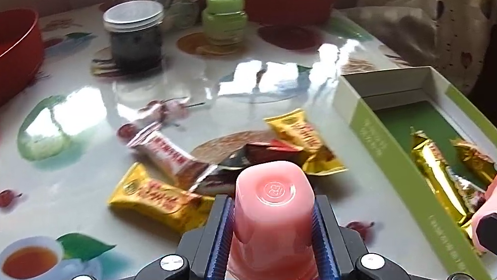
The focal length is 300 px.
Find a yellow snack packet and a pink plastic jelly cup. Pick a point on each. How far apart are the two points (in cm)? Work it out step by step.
Yellow snack packet: at (290, 126), depth ~ 26.2 cm
Pink plastic jelly cup: at (271, 254), depth ~ 10.0 cm
Gap across the image ~ 4.9 cm
Depth gap = 26.2 - 10.0 = 16.2 cm
Distance = sqrt(gap across the image**2 + depth gap**2) = sqrt(4.9**2 + 16.2**2) = 16.9 cm
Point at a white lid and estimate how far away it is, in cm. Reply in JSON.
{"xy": [134, 15], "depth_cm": 29.9}
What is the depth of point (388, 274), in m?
0.07
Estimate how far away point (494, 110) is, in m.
0.82
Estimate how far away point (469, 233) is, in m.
0.18
